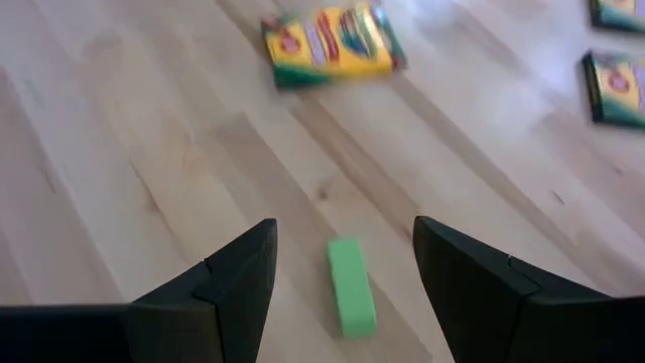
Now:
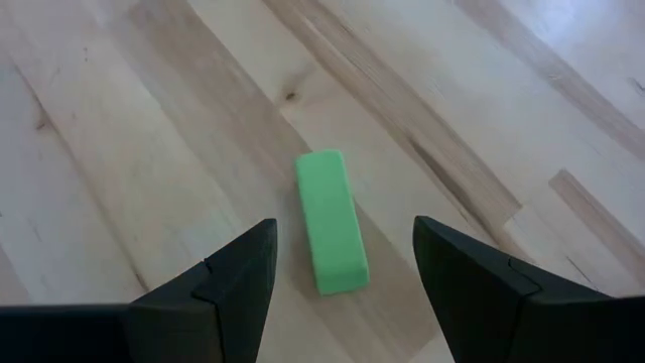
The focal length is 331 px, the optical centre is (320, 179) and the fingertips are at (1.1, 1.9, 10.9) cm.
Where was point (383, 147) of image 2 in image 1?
[387, 236]
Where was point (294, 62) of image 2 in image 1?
[326, 171]
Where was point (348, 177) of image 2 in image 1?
[364, 260]
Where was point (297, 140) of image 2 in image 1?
[328, 228]
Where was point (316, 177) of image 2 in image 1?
[343, 256]
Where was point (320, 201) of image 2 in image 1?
[345, 273]
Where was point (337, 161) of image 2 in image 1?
[356, 248]
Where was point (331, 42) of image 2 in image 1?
[351, 158]
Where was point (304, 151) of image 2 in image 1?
[333, 236]
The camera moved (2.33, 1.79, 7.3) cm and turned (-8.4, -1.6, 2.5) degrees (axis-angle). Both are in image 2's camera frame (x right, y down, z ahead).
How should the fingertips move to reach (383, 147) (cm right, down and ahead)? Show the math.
Match in image 1: (387, 236)
Lens distortion: small
Corrected for the turn = (387, 236) rotated by (8.4, 1.6, -2.5) degrees = (397, 184)
Shift in y = 184 − 147 = 37 px
Pixels from centre = 184 − 179 = 5 px
Depth = (focal length × move down − pixels from centre × move ahead) ÷ shift = (331 × 1.79 − 5 × 7.3) ÷ 37 = (592.49 − 36.5) ÷ 37 = 555.99 ÷ 37 = 15.0 cm
Right of the camera = (x − centre x) × depth ÷ focal length = (383 − 320) × 15.0 ÷ 331 = 2.9 cm
Down from the camera = (y − centre y) × depth ÷ focal length = (147 − 179) × 15.0 ÷ 331 = -1.5 cm
From the fingertips = (right, down, depth) − fingertips = (2.9, -1.5, 15.0) − (1.1, 1.9, 10.9) = (1.8, -3.4, 4.1) cm
Between the fingers? no
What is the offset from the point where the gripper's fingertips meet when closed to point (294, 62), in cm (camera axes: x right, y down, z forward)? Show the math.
Match in image 1: (326, 171)
Lens distortion: small
Corrected for the turn = (326, 171) rotated by (8.4, 1.6, -2.5) degrees = (334, 121)
Shift in y = 121 − 62 = 59 px
Pixels from centre = 121 − 179 = -58 px
Depth = (focal length × move down − pixels from centre × move ahead) ÷ shift = (331 × 1.79 − (-58) × 7.3) ÷ 59 = (592.49 − (-423.4)) ÷ 59 = 1015.89 ÷ 59 = 17.2 cm
Right of the camera = (x − centre x) × depth ÷ focal length = (294 − 320) × 17.2 ÷ 331 = -1.4 cm
Down from the camera = (y − centre y) × depth ÷ focal length = (62 − 179) × 17.2 ÷ 331 = -6.1 cm
From the fingertips = (right, down, depth) − fingertips = (-1.4, -6.1, 17.2) − (1.1, 1.9, 10.9) = (-2.5, -8.0, 6.3) cm
Between the fingers? no
